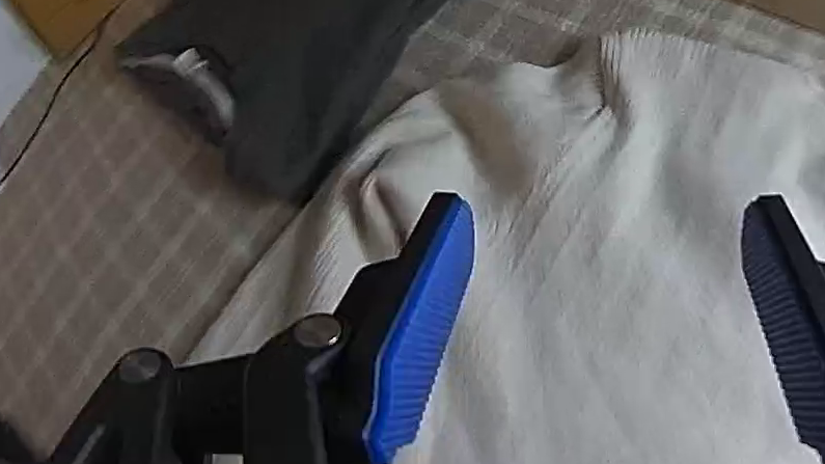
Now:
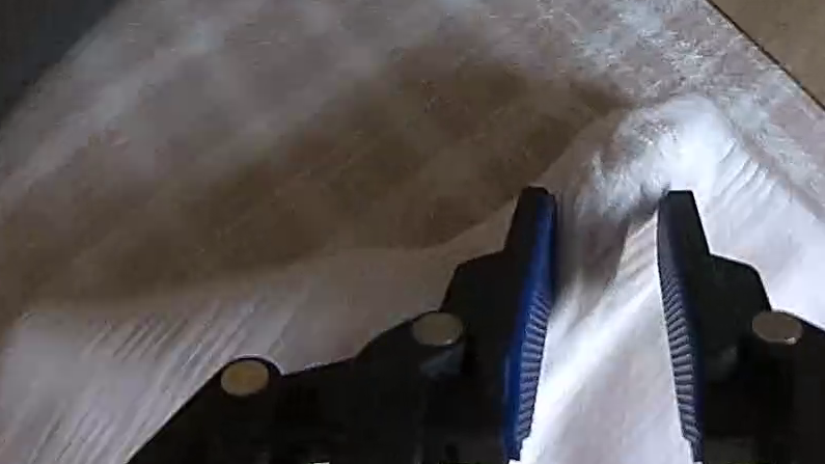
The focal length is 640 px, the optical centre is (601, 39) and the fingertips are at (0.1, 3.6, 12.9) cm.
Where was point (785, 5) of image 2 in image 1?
out of view
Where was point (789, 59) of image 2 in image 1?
out of view
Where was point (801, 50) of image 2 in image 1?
out of view
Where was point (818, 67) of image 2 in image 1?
out of view
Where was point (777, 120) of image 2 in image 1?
[749, 28]
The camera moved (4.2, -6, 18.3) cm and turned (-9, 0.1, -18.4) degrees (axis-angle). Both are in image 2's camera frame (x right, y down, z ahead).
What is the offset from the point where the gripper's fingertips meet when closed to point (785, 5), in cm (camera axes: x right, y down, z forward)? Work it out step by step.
Same point in image 1: out of view, so can't triangulate
Depth ≈ 18.5 cm
Right of the camera ≈ 5.5 cm
Down from the camera ≈ -1.0 cm
From the fingertips = (right, down, depth) - fingertips = (5.5, -1.0, 18.5) - (0.1, 3.6, 12.9) = (5.4, -4.6, 5.6) cm
Is that point where the fingertips would close? no
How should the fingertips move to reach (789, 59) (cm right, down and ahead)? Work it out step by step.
Same point in image 1: out of view, so can't triangulate
Depth ≈ 19.3 cm
Right of the camera = (x - centre x) * depth / focal length = (789 - 601) * 19.3 / 640 = 5.7 cm
Down from the camera = (y - centre y) * depth / focal length = (59 - 39) * 19.3 / 640 = 0.6 cm
From the fingertips = (right, down, depth) - fingertips = (5.7, 0.6, 19.3) - (0.1, 3.6, 12.9) = (5.6, -3.0, 6.4) cm
Is that point where the fingertips would close? no
